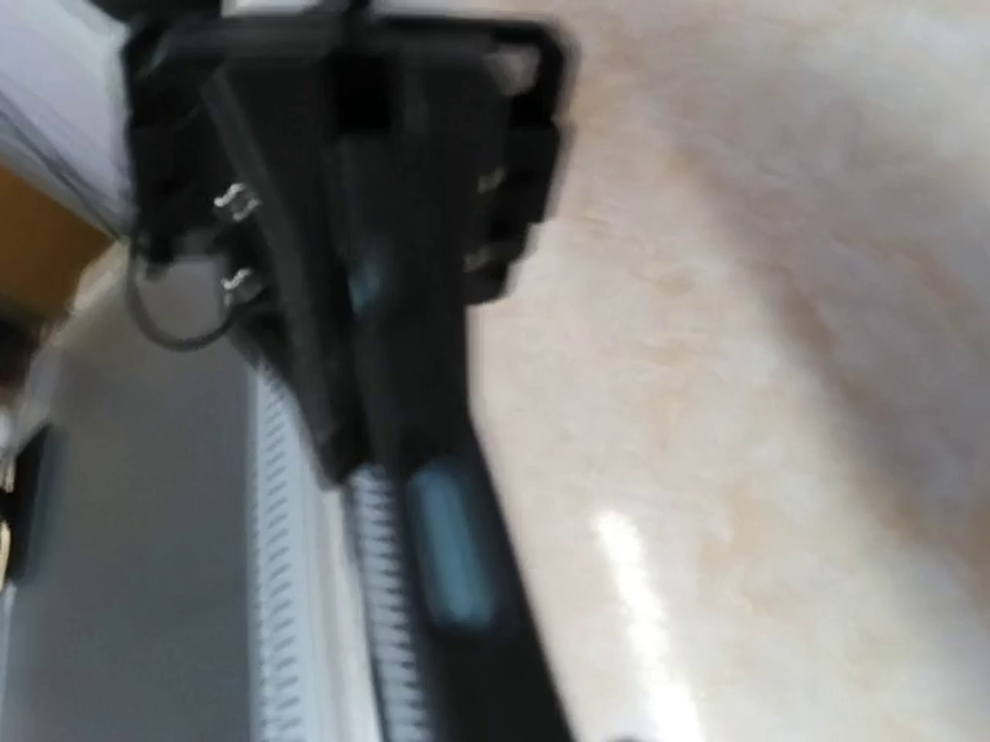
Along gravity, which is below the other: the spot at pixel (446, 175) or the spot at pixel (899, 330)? Of the spot at pixel (446, 175) and the spot at pixel (899, 330), the spot at pixel (899, 330) is lower.
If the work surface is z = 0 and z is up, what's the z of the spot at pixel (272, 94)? Measured up from the work surface, the spot at pixel (272, 94) is at 0.23 metres.
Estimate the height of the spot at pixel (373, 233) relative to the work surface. Measured up from the work surface, the spot at pixel (373, 233) is at 0.22 metres.
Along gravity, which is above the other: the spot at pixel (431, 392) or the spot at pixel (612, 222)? The one that's higher is the spot at pixel (431, 392).
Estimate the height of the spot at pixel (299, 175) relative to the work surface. Relative to the work surface, the height of the spot at pixel (299, 175) is 0.22 metres.
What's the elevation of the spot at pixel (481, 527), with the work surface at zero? Relative to the work surface, the height of the spot at pixel (481, 527) is 0.22 metres.
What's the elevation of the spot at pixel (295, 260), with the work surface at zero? The spot at pixel (295, 260) is 0.22 metres above the work surface.
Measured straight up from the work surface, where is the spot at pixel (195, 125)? Measured up from the work surface, the spot at pixel (195, 125) is at 0.23 metres.
